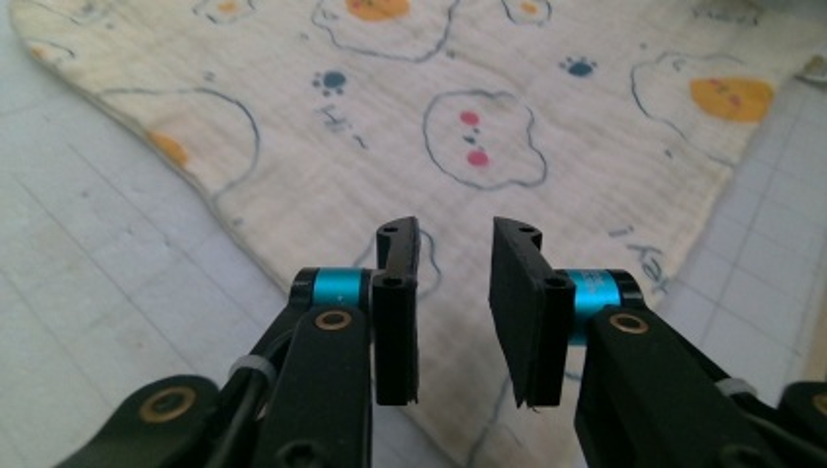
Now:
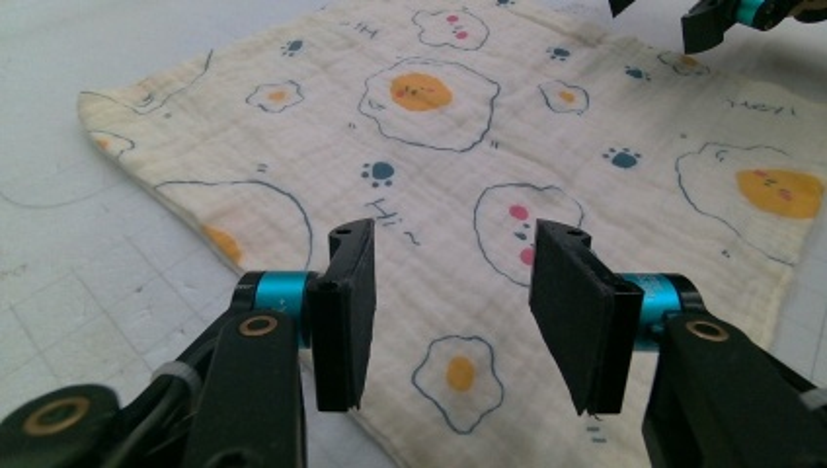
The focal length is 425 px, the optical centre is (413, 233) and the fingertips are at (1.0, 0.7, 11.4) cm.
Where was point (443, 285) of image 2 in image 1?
[389, 184]
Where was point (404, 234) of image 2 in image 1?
[353, 139]
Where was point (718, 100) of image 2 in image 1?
[682, 11]
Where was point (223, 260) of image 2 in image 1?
[170, 165]
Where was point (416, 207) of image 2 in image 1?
[366, 114]
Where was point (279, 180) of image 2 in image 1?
[227, 88]
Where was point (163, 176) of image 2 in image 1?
[106, 85]
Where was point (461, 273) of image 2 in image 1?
[406, 173]
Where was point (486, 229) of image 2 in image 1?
[435, 133]
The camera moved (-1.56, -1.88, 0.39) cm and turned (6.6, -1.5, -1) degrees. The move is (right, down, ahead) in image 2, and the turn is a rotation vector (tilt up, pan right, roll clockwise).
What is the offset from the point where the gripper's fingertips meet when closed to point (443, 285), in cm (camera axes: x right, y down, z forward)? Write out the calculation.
Match in image 1: (389, 184)
Lens distortion: small
With the camera's turn undone = (389, 184) rotated by (-6.6, 1.5, 1) degrees = (401, 233)
Disparity in y = 233 - 285 = -52 px
Pixels from centre = 233 - 233 = 0 px
Depth = (focal length * move down - pixels from centre * move ahead) / disparity = (425 * (-1.88) - 0 * 0.39) / (-52) = (-799 - 0) / (-52) = -799 / (-52) = 15.4 cm
Right of the camera = (x - centre x) * depth / focal length = (443 - 413) * 15.4 / 425 = 1.1 cm
Down from the camera = (y - centre y) * depth / focal length = (285 - 233) * 15.4 / 425 = 1.9 cm
From the fingertips = (right, down, depth) - fingertips = (1.1, 1.9, 15.4) - (1.0, 0.7, 11.4) = (0.1, 1.2, 4.0) cm
If I closed now, would that point be between the fingertips? no
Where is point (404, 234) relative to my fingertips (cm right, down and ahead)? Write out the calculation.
Match in image 1: (353, 139)
Lens distortion: small
With the camera's turn undone = (353, 139) rotated by (-6.6, 1.5, 1) degrees = (367, 189)
Disparity in y = 189 - 234 = -45 px
Pixels from centre = 189 - 233 = -44 px
Depth = (focal length * move down - pixels from centre * move ahead) / disparity = (425 * (-1.88) - (-44) * 0.39) / (-45) = (-799 - (-17.16)) / (-45) = -781.84 / (-45) = 17.4 cm
Right of the camera = (x - centre x) * depth / focal length = (404 - 413) * 17.4 / 425 = -0.4 cm
Down from the camera = (y - centre y) * depth / focal length = (234 - 233) * 17.4 / 425 = 0.0 cm
From the fingertips = (right, down, depth) - fingertips = (-0.4, 0.0, 17.4) - (1.0, 0.7, 11.4) = (-1.4, -0.7, 6.0) cm
If I closed now, would that point be between the fingertips? no
